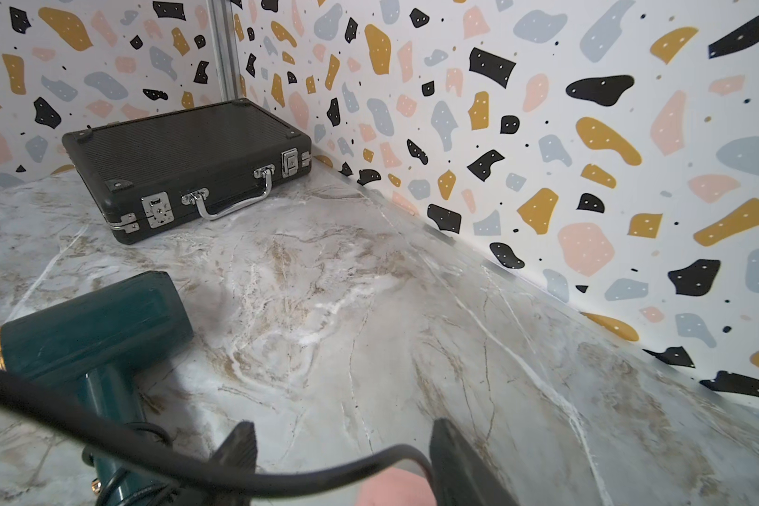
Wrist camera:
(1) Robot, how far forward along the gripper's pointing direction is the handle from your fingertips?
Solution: Roughly 32.9 centimetres.
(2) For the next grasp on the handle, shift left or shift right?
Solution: Left.
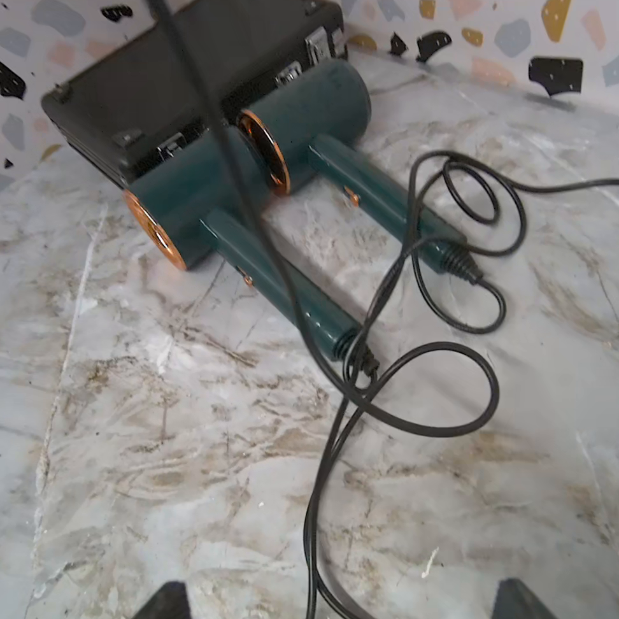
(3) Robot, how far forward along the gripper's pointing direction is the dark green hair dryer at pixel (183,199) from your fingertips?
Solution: Roughly 30.1 centimetres.
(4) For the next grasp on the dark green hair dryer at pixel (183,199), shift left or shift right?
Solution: Left.
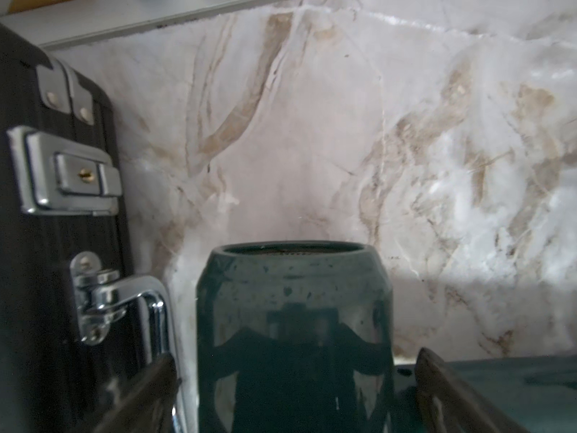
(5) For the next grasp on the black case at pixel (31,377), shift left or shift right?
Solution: Left.
